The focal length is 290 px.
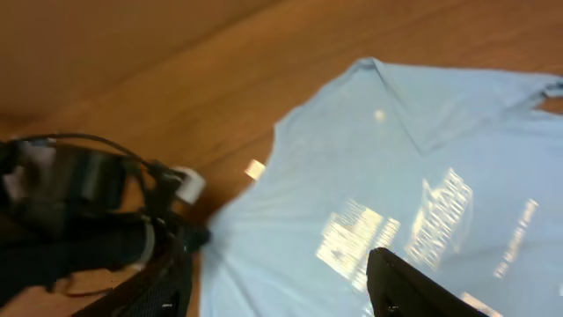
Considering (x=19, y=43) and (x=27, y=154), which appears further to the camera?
(x=27, y=154)

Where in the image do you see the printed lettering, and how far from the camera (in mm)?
(352, 238), 376 mm

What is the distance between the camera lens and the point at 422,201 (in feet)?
1.18

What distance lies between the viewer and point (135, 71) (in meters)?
0.64

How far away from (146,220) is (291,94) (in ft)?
0.96

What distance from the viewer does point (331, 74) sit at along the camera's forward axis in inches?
18.36

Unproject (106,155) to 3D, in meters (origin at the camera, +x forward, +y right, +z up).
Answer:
(0.274, -0.167, 0.002)

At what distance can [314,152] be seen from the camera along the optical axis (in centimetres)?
43.2

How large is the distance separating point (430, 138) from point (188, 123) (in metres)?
0.41

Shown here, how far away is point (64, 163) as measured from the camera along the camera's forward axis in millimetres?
257

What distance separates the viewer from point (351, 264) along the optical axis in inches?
14.39

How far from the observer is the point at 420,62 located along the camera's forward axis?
42.0cm

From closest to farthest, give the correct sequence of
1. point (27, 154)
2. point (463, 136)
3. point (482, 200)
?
point (482, 200)
point (463, 136)
point (27, 154)

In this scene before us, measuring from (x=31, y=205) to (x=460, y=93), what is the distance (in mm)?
499

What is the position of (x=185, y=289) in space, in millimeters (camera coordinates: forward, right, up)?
(90, -30, -42)

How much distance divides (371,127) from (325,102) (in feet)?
0.27

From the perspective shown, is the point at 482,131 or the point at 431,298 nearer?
the point at 431,298

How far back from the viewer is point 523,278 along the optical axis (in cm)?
30.3
